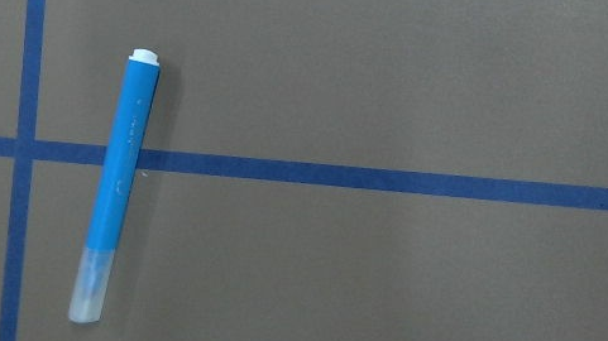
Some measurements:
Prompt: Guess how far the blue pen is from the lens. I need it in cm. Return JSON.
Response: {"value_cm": 27.9}

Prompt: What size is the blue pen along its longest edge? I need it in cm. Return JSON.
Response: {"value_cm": 13.5}

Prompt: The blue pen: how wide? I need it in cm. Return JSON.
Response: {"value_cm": 1.5}

